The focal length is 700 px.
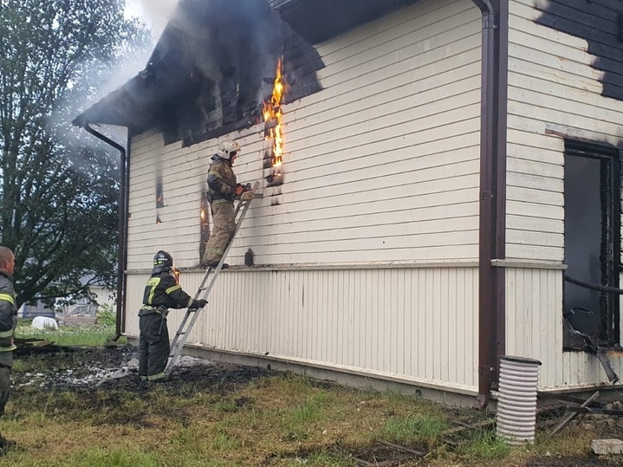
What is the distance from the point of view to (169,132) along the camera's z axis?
1299 centimetres

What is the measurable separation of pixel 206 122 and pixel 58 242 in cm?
588

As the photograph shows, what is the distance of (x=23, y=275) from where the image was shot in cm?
1565

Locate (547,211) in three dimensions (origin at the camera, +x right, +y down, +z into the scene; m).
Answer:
(2.40, -0.22, 6.93)

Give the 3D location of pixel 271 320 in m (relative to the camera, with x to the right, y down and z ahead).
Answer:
(-0.56, 1.22, 9.93)

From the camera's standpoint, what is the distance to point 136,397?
792 centimetres

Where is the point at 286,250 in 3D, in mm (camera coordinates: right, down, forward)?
(-340, 240, 9690)

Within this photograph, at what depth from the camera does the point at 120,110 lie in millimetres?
13288

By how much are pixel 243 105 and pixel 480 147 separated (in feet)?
16.8

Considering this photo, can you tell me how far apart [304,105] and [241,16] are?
237 centimetres

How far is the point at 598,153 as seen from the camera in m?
7.48

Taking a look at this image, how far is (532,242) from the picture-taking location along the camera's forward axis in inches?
268

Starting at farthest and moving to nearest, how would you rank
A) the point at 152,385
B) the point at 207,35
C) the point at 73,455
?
1. the point at 207,35
2. the point at 152,385
3. the point at 73,455

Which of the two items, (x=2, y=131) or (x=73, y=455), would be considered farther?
(x=2, y=131)

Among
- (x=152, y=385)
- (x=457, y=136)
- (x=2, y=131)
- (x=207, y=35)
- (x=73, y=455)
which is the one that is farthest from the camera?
(x=2, y=131)

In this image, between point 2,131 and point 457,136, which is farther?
point 2,131

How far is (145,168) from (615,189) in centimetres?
901

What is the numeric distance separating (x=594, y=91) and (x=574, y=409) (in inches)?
135

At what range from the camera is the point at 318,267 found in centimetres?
899

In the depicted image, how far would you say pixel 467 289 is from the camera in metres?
6.84

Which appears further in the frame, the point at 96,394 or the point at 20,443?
the point at 96,394

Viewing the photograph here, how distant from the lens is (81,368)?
35.0ft

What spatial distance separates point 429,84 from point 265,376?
4314mm
